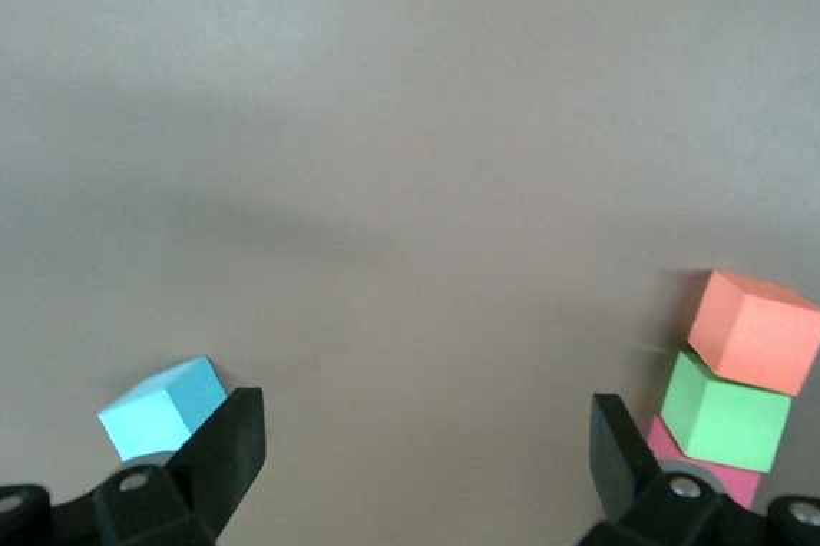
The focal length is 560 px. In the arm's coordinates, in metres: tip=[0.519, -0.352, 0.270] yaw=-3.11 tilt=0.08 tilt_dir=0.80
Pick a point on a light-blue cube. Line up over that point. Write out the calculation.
Light-blue cube: at (158, 416)
Going straight down, the gripper lands at: (471, 238)
Error right in the picture ≈ -0.236 m
Error up in the picture ≈ -0.124 m
Picture right, in the arm's axes = (cos(yaw), sin(yaw)) = (cos(-3.11), sin(-3.11)) = (-1.000, -0.032)
Picture up, in the arm's axes = (-sin(yaw), cos(yaw)) = (0.032, -1.000)
Move = error right · picture right + error up · picture up = -0.236 · (-1.000, -0.032) + (-0.124) · (0.032, -1.000) = (0.232, 0.132) m
New position = tip + move = (0.519, -0.352) + (0.232, 0.132) = (0.751, -0.220) m
Length of the move = √(0.232² + 0.132²) = 0.267 m
Lined up already (within 0.02 m)? 0.267 ≥ 0.02, so no
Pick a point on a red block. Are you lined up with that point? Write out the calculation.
Red block: at (756, 334)
Going straight down, the gripper lands at: (471, 238)
Error right in the picture ≈ 0.192 m
Error up in the picture ≈ -0.053 m
Picture right, in the arm's axes = (cos(yaw), sin(yaw)) = (cos(-3.11), sin(-3.11)) = (-1.000, -0.032)
Picture up, in the arm's axes = (-sin(yaw), cos(yaw)) = (0.032, -1.000)
Move = error right · picture right + error up · picture up = 0.192 · (-1.000, -0.032) + (-0.053) · (0.032, -1.000) = (-0.194, 0.047) m
New position = tip + move = (0.519, -0.352) + (-0.194, 0.047) = (0.325, -0.305) m
Length of the move = √((-0.194)² + 0.047²) = 0.200 m
Lined up (within 0.02 m)? 0.200 ≥ 0.02, so no
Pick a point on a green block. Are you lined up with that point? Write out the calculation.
Green block: at (727, 423)
Going straight down, the gripper lands at: (471, 238)
Error right in the picture ≈ 0.179 m
Error up in the picture ≈ -0.120 m
Picture right, in the arm's axes = (cos(yaw), sin(yaw)) = (cos(-3.11), sin(-3.11)) = (-1.000, -0.032)
Picture up, in the arm's axes = (-sin(yaw), cos(yaw)) = (0.032, -1.000)
Move = error right · picture right + error up · picture up = 0.179 · (-1.000, -0.032) + (-0.120) · (0.032, -1.000) = (-0.183, 0.114) m
New position = tip + move = (0.519, -0.352) + (-0.183, 0.114) = (0.336, -0.238) m
Length of the move = √((-0.183)² + 0.114²) = 0.216 m
Lined up (within 0.02 m)? 0.216 ≥ 0.02, so no
